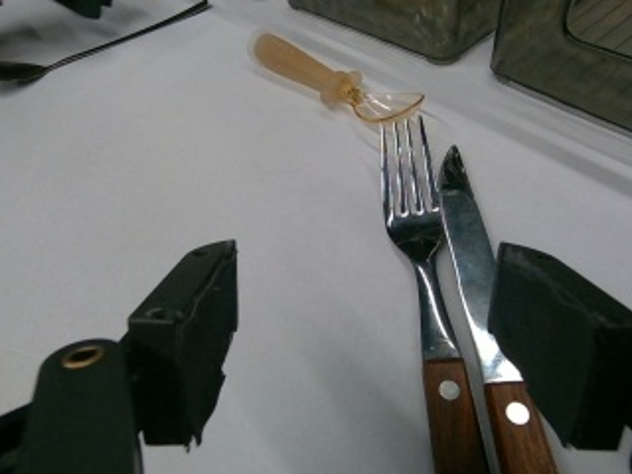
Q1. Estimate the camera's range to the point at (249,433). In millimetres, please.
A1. Approximately 139 mm

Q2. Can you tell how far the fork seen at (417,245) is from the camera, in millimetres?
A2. Approximately 165 mm

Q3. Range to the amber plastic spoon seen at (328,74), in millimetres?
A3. Approximately 231 mm

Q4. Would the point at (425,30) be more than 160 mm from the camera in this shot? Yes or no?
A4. Yes

